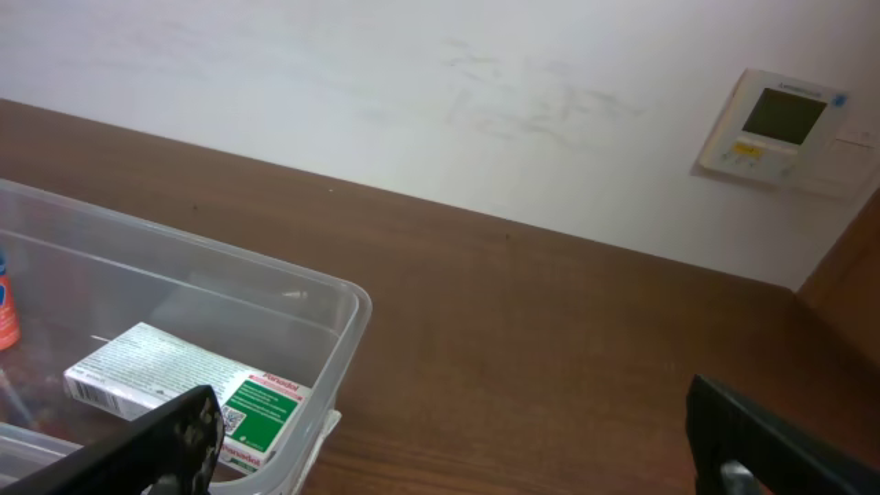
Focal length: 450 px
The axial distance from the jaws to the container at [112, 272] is 17 cm.
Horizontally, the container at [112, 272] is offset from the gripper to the left.
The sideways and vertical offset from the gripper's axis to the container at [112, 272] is 21 cm to the left and 6 cm down.
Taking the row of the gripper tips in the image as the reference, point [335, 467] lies below it.
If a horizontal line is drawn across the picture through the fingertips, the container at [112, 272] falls above it.
